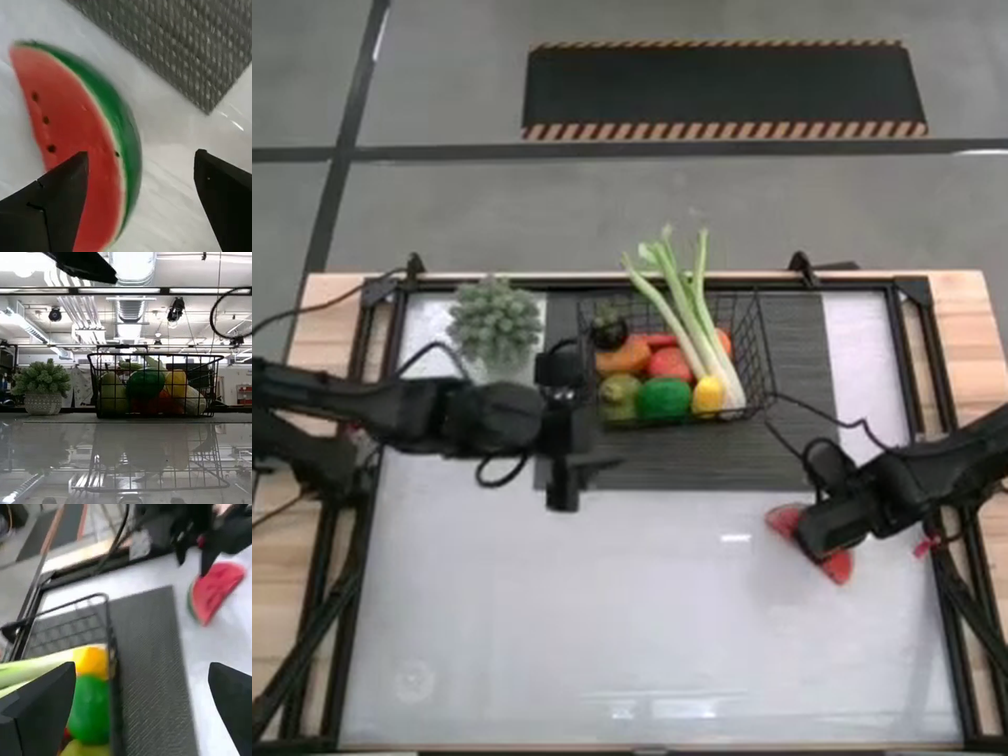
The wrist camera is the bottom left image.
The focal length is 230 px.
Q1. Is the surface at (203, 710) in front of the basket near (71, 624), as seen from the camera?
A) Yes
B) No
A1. A) Yes

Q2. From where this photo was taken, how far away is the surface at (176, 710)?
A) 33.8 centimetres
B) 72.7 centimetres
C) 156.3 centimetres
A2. A) 33.8 centimetres

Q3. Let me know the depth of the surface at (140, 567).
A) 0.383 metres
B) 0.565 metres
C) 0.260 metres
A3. B) 0.565 metres

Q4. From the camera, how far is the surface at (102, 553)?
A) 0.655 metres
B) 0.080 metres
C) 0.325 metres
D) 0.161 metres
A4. A) 0.655 metres

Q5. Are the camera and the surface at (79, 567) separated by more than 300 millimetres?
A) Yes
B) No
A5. A) Yes

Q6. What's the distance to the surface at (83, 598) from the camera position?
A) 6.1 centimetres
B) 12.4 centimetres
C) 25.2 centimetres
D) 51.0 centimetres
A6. D) 51.0 centimetres

